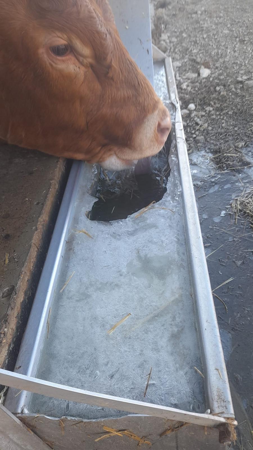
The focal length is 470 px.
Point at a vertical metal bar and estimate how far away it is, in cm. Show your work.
Position in the image: (200, 276)
Opposite edges: (167, 58), (221, 414)
Size in pixels = √((221 - 167)² + (414 - 58)²) = 360 px
Real size ≈ 90.0 cm
Depth = focal length × real size / size in pixels = 470 × 90.0 / 360 = 117.5 cm
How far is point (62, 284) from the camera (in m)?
1.28
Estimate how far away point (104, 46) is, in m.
1.24
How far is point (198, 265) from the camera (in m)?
1.24
